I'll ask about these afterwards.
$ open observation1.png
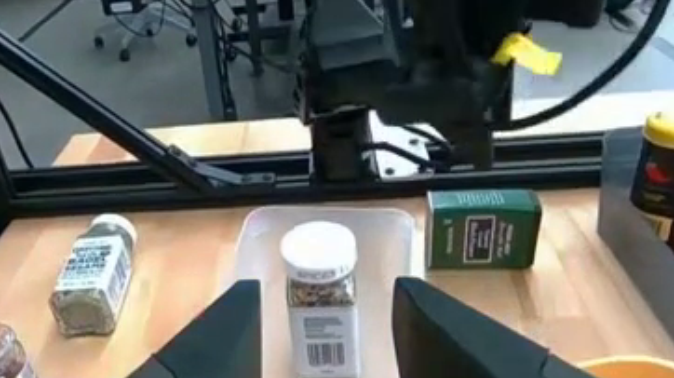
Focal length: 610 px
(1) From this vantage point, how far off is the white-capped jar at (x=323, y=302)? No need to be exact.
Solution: 14 in.
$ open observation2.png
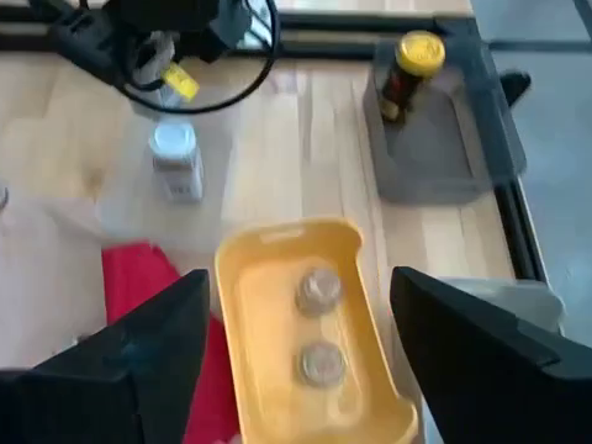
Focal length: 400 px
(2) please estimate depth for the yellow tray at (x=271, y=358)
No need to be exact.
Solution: 16 in.
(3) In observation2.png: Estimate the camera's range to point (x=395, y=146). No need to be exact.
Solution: 21 in.
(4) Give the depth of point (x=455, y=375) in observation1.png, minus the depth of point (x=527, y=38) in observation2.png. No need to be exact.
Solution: -72 in.
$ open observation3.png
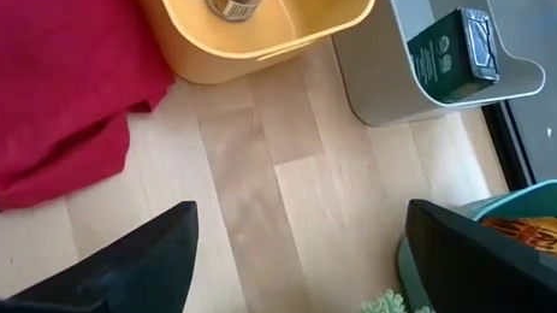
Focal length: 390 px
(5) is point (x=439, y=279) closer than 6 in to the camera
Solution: Yes.
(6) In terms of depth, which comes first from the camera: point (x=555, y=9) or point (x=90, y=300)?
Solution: Point (x=90, y=300).
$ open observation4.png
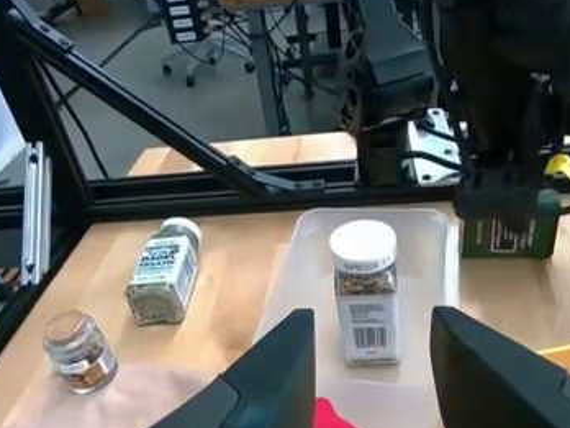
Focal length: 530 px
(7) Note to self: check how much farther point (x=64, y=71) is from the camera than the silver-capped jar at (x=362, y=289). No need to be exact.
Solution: 8 in.
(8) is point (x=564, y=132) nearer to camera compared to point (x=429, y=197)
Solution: Yes.
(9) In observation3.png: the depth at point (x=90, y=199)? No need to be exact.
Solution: 9 in.
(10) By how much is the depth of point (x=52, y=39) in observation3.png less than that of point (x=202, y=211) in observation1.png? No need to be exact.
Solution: 15 in.
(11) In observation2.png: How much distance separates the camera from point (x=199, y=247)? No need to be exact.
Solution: 18 in.
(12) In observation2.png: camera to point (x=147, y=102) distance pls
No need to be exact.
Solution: 15 in.
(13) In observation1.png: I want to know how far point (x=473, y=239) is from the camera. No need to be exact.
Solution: 19 in.
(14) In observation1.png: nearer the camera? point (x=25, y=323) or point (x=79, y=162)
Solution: Point (x=25, y=323).
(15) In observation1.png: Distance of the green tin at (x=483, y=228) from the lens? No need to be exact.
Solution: 19 in.
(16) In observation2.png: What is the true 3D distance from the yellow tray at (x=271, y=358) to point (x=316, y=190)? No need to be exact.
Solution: 8 in.
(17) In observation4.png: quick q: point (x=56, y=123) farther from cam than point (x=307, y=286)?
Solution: Yes.
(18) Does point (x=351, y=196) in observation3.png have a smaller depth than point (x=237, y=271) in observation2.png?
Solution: Yes.
